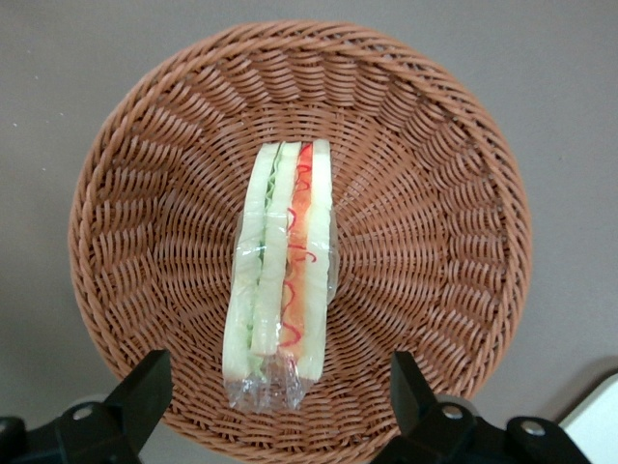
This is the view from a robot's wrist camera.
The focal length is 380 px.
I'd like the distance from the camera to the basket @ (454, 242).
Approx. 0.270 m
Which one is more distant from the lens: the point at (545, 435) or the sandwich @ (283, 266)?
The sandwich @ (283, 266)
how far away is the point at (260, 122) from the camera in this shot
Approx. 0.260 m
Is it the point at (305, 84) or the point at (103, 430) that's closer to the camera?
The point at (103, 430)
